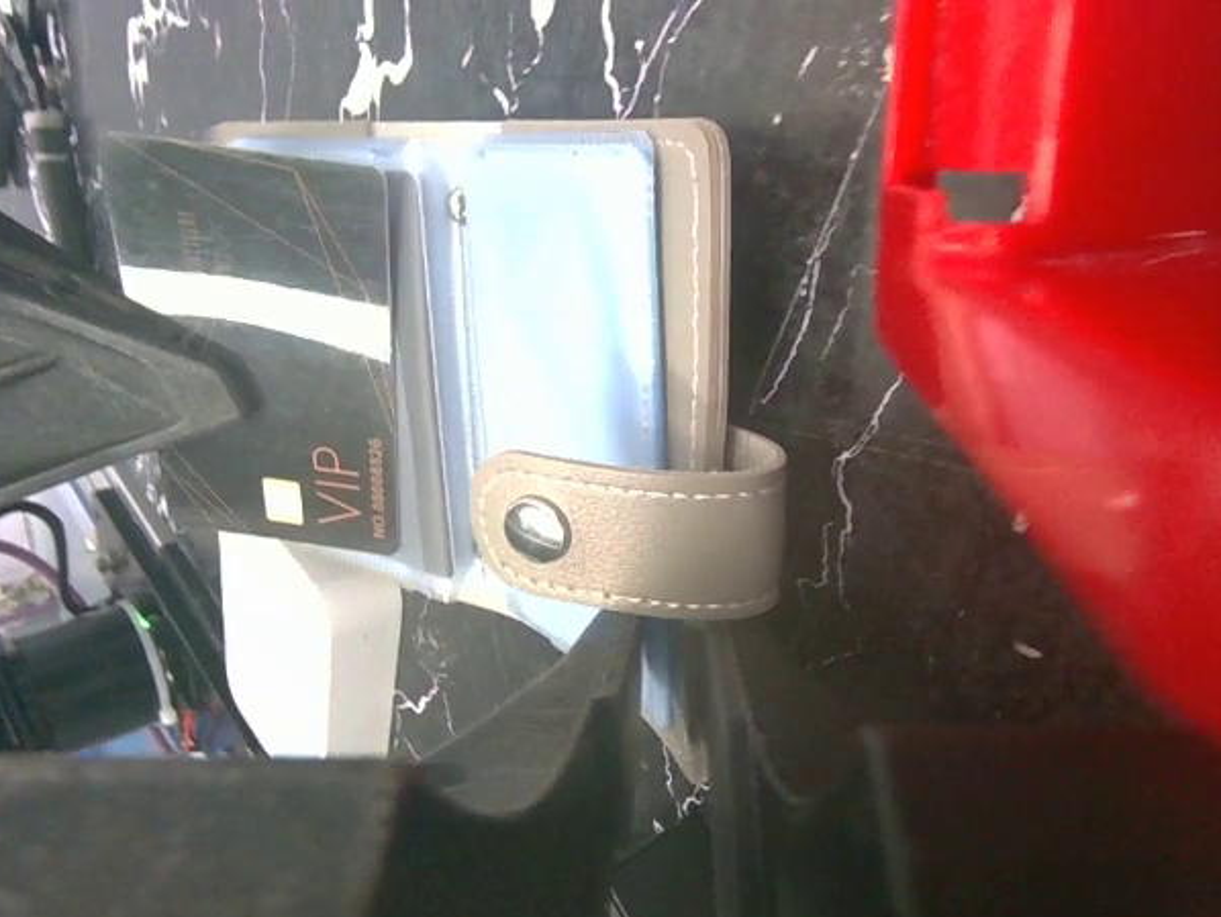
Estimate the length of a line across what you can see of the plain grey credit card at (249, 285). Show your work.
Real size: about 8.2 cm
Opposite edges: (244, 151), (259, 534)
Size in pixels = sqrt((259 - 244)^2 + (534 - 151)^2) = 383 px
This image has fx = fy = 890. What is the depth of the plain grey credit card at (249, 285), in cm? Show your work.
Distance = focal length * real size / size in pixels = 890 * 8.2 / 383 = 19.1 cm
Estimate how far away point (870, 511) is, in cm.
12.8
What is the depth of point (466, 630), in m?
0.224
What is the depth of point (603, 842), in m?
0.109
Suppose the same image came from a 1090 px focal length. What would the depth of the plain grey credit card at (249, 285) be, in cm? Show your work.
Distance = focal length * real size / size in pixels = 1090 * 8.2 / 383 = 23.3 cm
